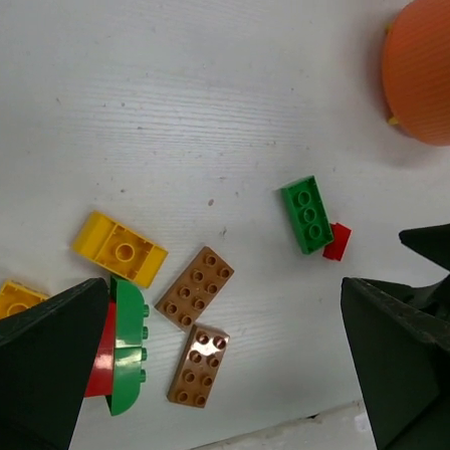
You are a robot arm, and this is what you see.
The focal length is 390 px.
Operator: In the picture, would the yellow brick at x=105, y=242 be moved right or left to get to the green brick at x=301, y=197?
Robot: right
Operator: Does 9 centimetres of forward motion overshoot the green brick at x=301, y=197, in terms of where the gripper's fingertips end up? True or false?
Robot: false
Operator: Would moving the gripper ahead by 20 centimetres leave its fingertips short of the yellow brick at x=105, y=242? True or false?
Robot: false
